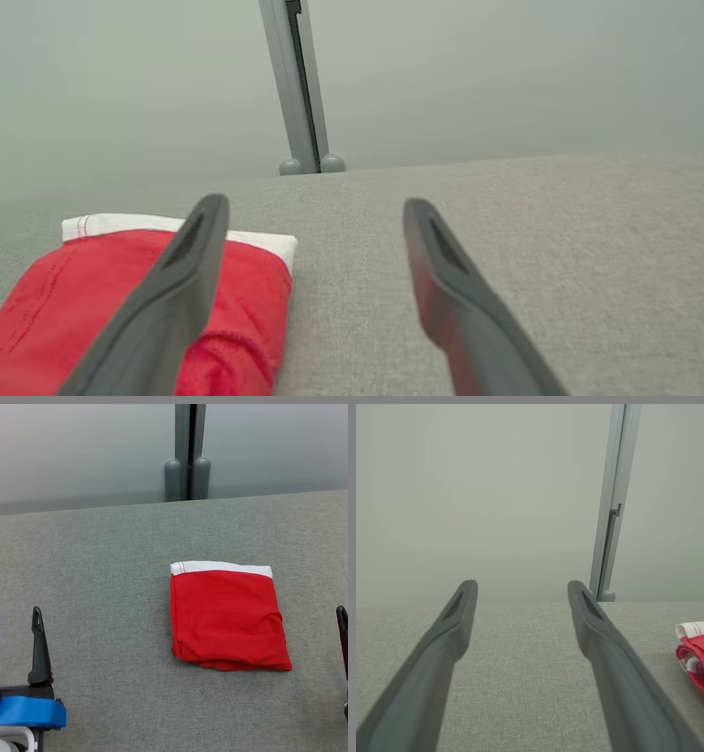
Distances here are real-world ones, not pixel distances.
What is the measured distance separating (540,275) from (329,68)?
1.509 feet

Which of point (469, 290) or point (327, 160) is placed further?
point (327, 160)

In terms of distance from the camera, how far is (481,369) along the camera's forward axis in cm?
6.9

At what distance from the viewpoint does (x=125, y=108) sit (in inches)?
27.16

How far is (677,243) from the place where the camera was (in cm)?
28.5

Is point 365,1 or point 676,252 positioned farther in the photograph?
point 365,1

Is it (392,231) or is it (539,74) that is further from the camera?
(539,74)

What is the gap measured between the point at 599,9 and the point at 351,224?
47.6 cm

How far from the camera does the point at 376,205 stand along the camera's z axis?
35.7cm

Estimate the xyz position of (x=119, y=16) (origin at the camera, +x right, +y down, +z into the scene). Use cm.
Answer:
(-33.8, -26.4, 61.3)

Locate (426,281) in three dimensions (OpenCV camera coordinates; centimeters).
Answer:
(1.4, 1.6, 8.7)

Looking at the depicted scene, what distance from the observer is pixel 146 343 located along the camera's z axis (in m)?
0.065

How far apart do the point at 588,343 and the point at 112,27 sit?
27.34 inches

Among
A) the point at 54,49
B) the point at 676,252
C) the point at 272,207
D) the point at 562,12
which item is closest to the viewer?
the point at 676,252

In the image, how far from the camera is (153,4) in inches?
23.64

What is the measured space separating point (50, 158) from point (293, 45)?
49.3 cm

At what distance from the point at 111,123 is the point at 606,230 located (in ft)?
2.330

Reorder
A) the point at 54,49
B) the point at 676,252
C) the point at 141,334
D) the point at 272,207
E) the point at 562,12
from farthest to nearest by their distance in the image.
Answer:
the point at 54,49 > the point at 562,12 > the point at 272,207 > the point at 676,252 > the point at 141,334

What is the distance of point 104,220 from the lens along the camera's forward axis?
26.4 cm

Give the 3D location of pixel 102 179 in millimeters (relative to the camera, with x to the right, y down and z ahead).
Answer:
(-449, -35, 765)

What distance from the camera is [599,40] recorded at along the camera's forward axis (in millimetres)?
597

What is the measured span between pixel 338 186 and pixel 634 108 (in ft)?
1.600

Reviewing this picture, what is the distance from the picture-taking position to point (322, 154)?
0.718m
